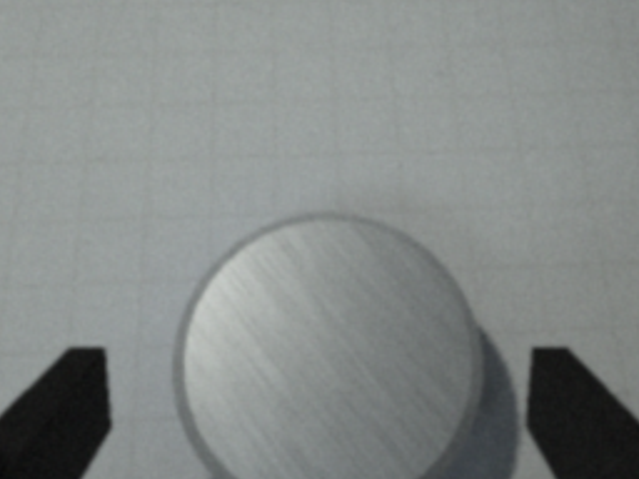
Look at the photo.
<question>Which of the two, the can at [328, 370] or the spot at pixel [163, 415], is further from the camera?</question>
<answer>spot at pixel [163, 415]</answer>
<question>What is the distance between the can at [328, 370] and the spot at pixel [111, 243], measured point to point? Measure in cm. Leave out the unit.</question>
<answer>9.4</answer>
<question>What is the distance between the camera and the spot at pixel [133, 101]? Measure in cm. Leave out the unit.</question>
<answer>24.1</answer>
<question>Give the depth of the spot at pixel [83, 125] relative to the camera. Measure in cm. Leave out the unit.</question>
<answer>23.8</answer>
<question>What distance is there between the spot at pixel [575, 235] and the spot at pixel [133, 101]? Measure in cm. Leave out the unit.</question>
<answer>16.5</answer>
<question>Looking at this photo, what's the depth of the spot at pixel [547, 283]? Measure in cm. Leave out the unit.</question>
<answer>21.8</answer>
<question>Q: distance between the spot at pixel [163, 415] and the spot at pixel [83, 125]? Measure in cm. Leave out the unit.</question>
<answer>10.7</answer>
